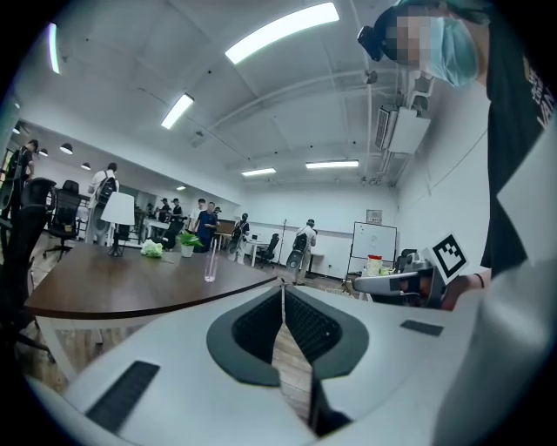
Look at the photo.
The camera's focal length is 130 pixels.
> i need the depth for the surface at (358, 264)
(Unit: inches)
134.8
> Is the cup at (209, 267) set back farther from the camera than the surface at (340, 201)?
nope
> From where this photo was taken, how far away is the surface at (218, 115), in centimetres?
251.0
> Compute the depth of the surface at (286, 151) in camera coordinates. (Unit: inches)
137.8
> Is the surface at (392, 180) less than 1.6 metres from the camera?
nope
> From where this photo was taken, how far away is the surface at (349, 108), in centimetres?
180.5
